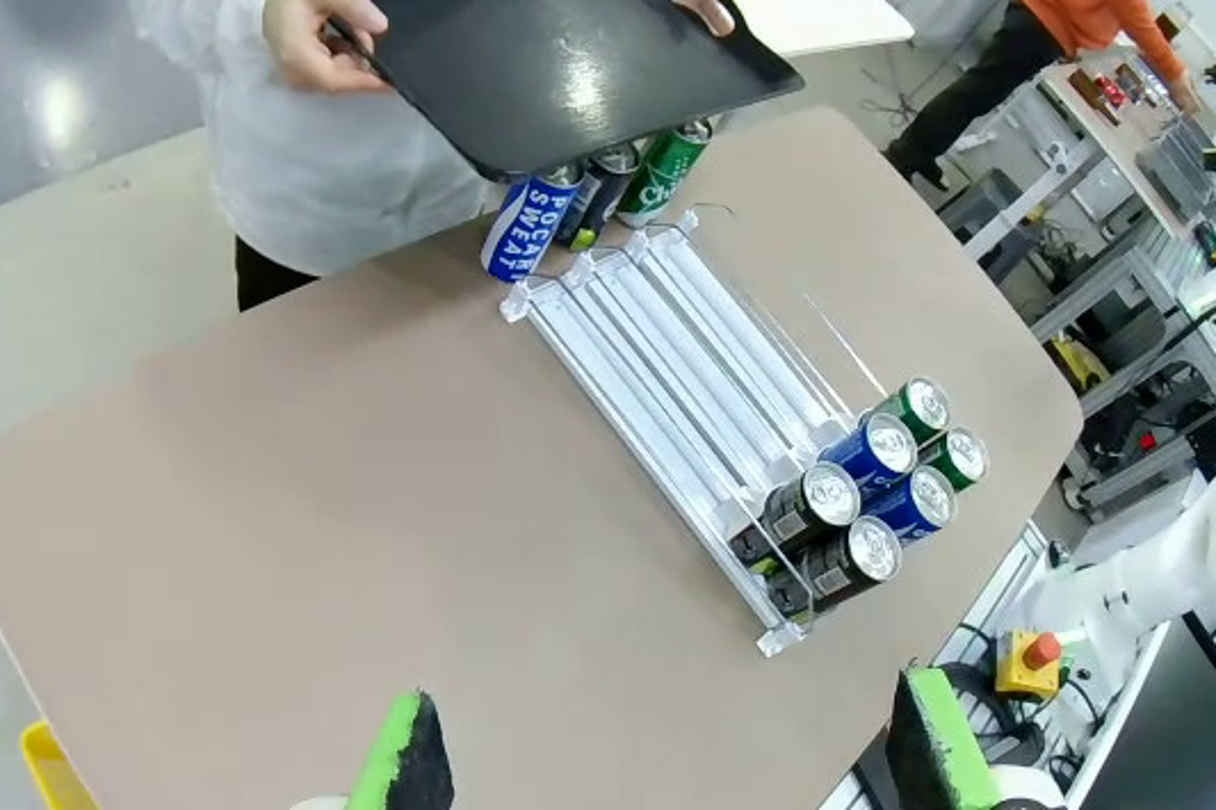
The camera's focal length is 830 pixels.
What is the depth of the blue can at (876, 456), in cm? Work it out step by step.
Actual span ≈ 5.3 cm
Endpoints: (852, 432), (899, 478)
Apparent span = √((899 − 852)² + (478 − 432)²) = 66 px
Depth = focal length × actual span ÷ apparent span = 830 × 5.3 ÷ 66 = 66.7 cm
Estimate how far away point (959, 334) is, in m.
0.98
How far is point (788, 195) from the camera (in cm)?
94.8
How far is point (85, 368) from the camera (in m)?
1.37
